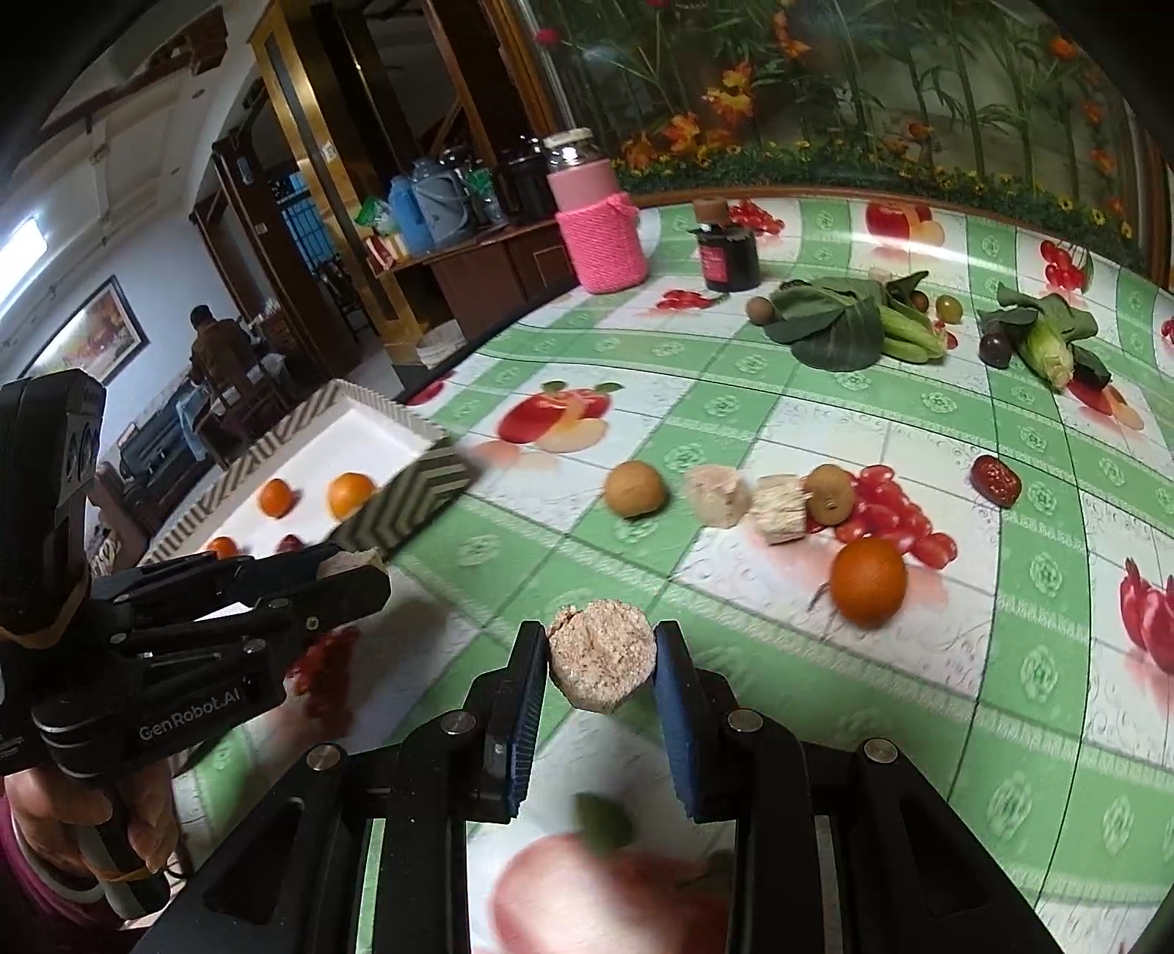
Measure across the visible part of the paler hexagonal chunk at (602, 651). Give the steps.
True span: about 3.0 cm
Endpoints: (597, 600), (609, 713)
Span in the image = sqrt((609 - 597)^2 + (713 - 600)^2) = 114 px
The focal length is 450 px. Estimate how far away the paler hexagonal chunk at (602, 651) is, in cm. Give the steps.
Depth = focal length * true span / span in the image = 450 * 3.0 / 114 = 11.8 cm
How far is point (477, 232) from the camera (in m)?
1.348
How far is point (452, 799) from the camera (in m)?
0.061
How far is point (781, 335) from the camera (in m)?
0.285
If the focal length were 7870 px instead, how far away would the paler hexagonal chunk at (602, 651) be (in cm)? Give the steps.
Depth = focal length * true span / span in the image = 7870 * 3.0 / 114 = 207.1 cm
